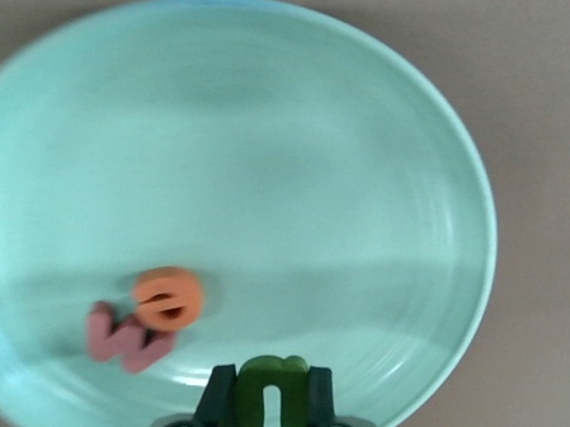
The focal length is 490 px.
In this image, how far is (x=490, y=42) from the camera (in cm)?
17.5

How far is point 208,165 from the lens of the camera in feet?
0.59

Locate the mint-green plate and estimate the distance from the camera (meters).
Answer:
(278, 126), 0.176 meters

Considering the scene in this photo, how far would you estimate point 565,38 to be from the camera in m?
0.18

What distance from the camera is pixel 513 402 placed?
0.25m

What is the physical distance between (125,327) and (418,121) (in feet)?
0.45

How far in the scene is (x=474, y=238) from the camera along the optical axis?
184 millimetres

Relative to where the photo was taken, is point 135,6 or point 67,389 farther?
point 67,389

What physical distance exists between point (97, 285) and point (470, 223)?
0.15 metres

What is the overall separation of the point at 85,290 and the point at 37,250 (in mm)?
24

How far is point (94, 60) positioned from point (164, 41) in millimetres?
22

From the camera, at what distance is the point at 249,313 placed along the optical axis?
0.679ft

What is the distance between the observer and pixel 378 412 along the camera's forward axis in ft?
0.71

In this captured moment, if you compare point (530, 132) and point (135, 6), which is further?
point (530, 132)

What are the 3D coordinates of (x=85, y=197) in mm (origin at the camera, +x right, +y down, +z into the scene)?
(-72, -6, 180)

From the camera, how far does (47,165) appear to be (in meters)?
0.17

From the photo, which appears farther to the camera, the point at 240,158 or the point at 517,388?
the point at 517,388

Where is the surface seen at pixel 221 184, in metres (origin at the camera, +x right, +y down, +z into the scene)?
(-0.023, -0.011, 0.184)
